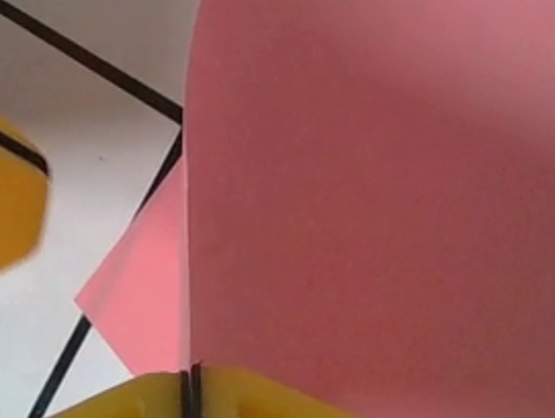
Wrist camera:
<question>How far is pixel (207, 234) from me, looking through this camera?</question>
<answer>Approx. 183 mm</answer>
<question>How far into the scene is pixel (519, 246), counting from the camera?</question>
<answer>Approx. 153 mm</answer>
<question>Does pixel (414, 107) or pixel (64, 42) sit farther from the camera?</question>
<answer>Pixel (64, 42)</answer>
<question>is the camera less than 280 mm away from pixel (363, 314)</question>
<answer>Yes</answer>
<question>Depth to pixel (502, 265), please.</question>
<answer>Approx. 154 mm</answer>
<question>From this vantage point, how far off is pixel (306, 308)?</question>
<answer>Approx. 170 mm</answer>
<question>Say how far pixel (502, 265) is from pixel (363, 314).</question>
<answer>Approx. 28 mm</answer>
